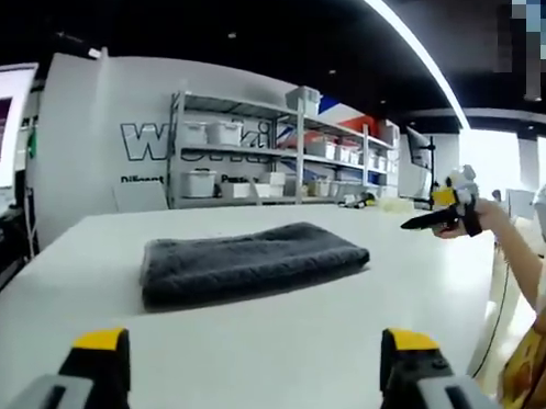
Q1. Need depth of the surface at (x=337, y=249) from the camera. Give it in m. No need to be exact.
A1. 0.39 metres.

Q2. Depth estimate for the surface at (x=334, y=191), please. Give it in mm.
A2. 3600 millimetres.

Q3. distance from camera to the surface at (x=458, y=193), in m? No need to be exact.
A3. 0.30 metres.

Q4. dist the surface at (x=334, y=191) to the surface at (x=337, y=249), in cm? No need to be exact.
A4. 334 centimetres.

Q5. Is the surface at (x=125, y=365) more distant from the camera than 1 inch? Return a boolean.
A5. True

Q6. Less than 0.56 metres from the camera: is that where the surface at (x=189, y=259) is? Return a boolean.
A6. True

